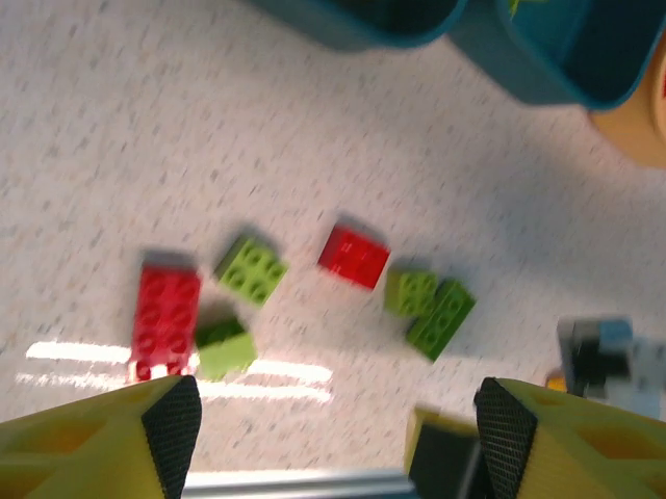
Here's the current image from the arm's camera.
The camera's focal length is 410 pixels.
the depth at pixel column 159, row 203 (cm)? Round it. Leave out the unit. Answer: 23
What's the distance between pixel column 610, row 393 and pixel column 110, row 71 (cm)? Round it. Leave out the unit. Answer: 29
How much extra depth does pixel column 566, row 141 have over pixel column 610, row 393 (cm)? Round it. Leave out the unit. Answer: 18
